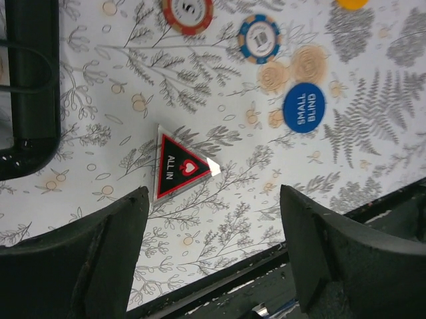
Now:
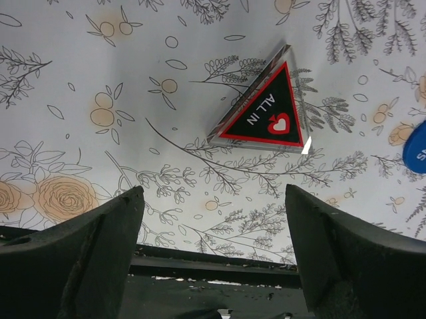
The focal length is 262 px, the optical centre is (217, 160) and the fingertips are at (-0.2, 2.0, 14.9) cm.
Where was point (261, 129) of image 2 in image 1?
[179, 177]
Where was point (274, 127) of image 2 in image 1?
[186, 171]
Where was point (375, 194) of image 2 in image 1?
[295, 161]
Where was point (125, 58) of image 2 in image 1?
[71, 193]
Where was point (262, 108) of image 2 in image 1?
[170, 166]
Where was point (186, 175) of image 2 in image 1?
[156, 232]
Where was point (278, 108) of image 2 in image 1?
[180, 159]
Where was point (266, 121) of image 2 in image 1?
[179, 171]
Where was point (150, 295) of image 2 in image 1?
out of view
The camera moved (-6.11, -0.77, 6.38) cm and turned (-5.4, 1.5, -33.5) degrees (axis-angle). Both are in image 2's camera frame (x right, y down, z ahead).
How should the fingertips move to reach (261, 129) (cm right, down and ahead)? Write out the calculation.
Match in image 1: (179, 177)
Lens distortion: small
Corrected for the turn = (179, 177) rotated by (5.4, -1.5, 33.5) degrees = (176, 128)
Parallax in x = 176 - 261 = -85 px
Pixels from centre = 176 - 217 = -41 px
Depth = (focal length * move right - pixels from centre * move ahead) / parallax = (262 * (-6.11) - (-41) * 6.38) / (-85) = (-1600.82 - (-261.58)) / (-85) = -1339.24 / (-85) = 15.8 cm
Right of the camera = (x - centre x) * depth / focal length = (261 - 217) * 15.8 / 262 = 2.7 cm
Down from the camera = (y - centre y) * depth / focal length = (129 - 160) * 15.8 / 262 = -1.9 cm
From the fingertips = (right, down, depth) - fingertips = (2.7, -1.9, 15.8) - (-0.2, 2.0, 14.9) = (2.9, -3.9, 0.9) cm
Between the fingers? no
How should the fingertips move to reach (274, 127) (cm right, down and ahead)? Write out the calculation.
Match in image 1: (186, 171)
Lens distortion: small
Corrected for the turn = (186, 171) rotated by (5.4, -1.5, 33.5) degrees = (185, 127)
Parallax in x = 185 - 274 = -89 px
Pixels from centre = 185 - 217 = -32 px
Depth = (focal length * move right - pixels from centre * move ahead) / parallax = (262 * (-6.11) - (-32) * 6.38) / (-89) = (-1600.82 - (-204.16)) / (-89) = -1396.66 / (-89) = 15.7 cm
Right of the camera = (x - centre x) * depth / focal length = (274 - 217) * 15.7 / 262 = 3.4 cm
Down from the camera = (y - centre y) * depth / focal length = (127 - 160) * 15.7 / 262 = -2.0 cm
From the fingertips = (right, down, depth) - fingertips = (3.4, -2.0, 15.7) - (-0.2, 2.0, 14.9) = (3.6, -4.0, 0.8) cm
Between the fingers? no
